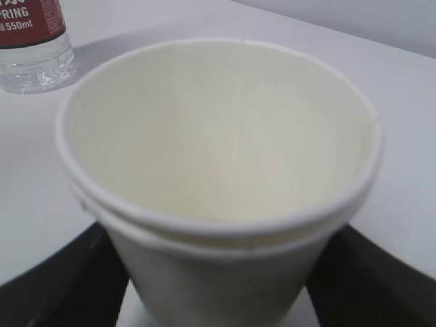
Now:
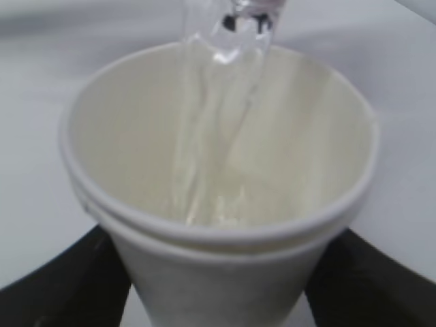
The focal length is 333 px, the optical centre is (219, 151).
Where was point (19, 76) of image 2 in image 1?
out of view
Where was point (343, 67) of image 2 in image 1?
[125, 24]
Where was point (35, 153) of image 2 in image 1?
out of view
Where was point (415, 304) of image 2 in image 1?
on the gripper
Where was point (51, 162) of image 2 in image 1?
out of view
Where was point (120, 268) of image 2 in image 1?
on the gripper
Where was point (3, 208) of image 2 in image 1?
out of view
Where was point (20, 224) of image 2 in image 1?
out of view
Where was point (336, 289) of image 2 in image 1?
on the gripper
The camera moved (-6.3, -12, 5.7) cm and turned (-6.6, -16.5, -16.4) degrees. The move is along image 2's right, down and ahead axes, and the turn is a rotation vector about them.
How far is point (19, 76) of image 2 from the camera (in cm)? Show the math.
Match in image 1: out of view, so can't triangulate
Depth: about 29.3 cm
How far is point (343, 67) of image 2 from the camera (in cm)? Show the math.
Match in image 1: (125, 24)
Lens distortion: small
Without the rotation = (125, 24) rotated by (6.6, 16.5, 16.4) degrees = (266, -27)
Disparity in y = -27 - 67 = -94 px
Pixels from centre = -27 - 151 = -178 px
Depth = (focal length * move down - pixels from centre * move ahead) / disparity = (333 * (-12) - (-178) * 5.7) / (-94) = (-3996 - (-1014.6)) / (-94) = -2981.4 / (-94) = 31.7 cm
